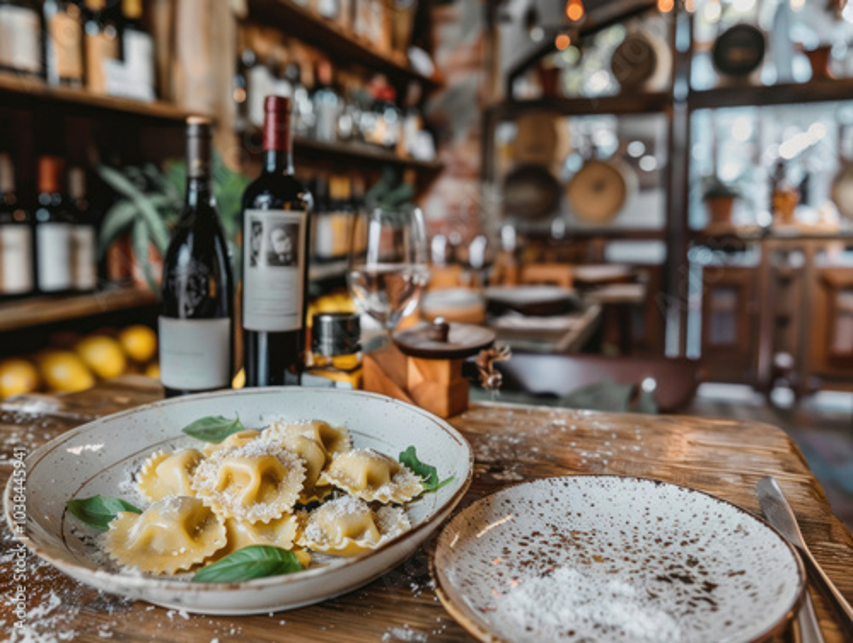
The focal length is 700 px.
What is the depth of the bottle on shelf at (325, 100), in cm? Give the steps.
Endpoints: (323, 60), (330, 141)
True size ≈ 33.2 cm
Apparent size = √((330 − 323)² + (141 − 60)²) = 81 px
Depth = focal length × true size / apparent size = 700 × 33.2 / 81 = 286.9 cm
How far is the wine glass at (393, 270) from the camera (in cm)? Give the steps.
Endpoints: (384, 209), (388, 335)
True size ≈ 16.5 cm
Apparent size = √((388 − 384)² + (335 − 209)²) = 126 px
Depth = focal length × true size / apparent size = 700 × 16.5 / 126 = 91.7 cm
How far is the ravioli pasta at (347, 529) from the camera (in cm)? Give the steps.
Endpoints: (313, 510), (406, 531)
True size ≈ 6.2 cm
Apparent size = √((406 − 313)² + (531 − 510)²) = 95 px
Depth = focal length × true size / apparent size = 700 × 6.2 / 95 = 45.7 cm
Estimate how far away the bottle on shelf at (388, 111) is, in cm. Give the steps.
Endpoints: (384, 76), (388, 148)
True size ≈ 36.7 cm
Apparent size = √((388 − 384)² + (148 − 76)²) = 72 px
Depth = focal length × true size / apparent size = 700 × 36.7 / 72 = 356.8 cm
